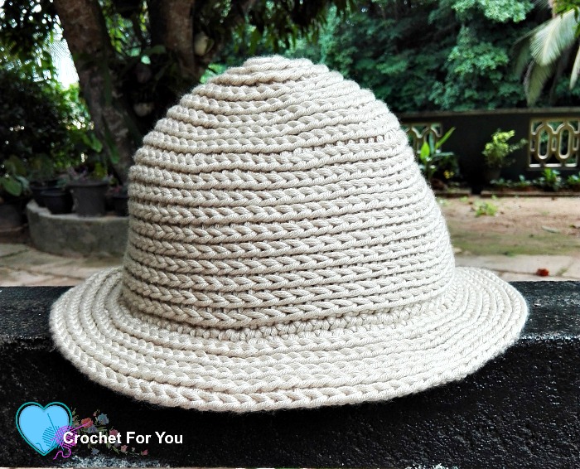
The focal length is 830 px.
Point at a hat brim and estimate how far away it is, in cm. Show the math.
Pixel: (288, 357)
Edges: (66, 357), (514, 340)
Apparent size = √((514 - 66)² + (357 - 340)²) = 448 px
True size ≈ 27.0 cm
Distance = focal length × true size / apparent size = 830 × 27.0 / 448 = 50.0 cm
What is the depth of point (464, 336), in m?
0.515
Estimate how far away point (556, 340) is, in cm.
53.0
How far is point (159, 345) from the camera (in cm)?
51.2
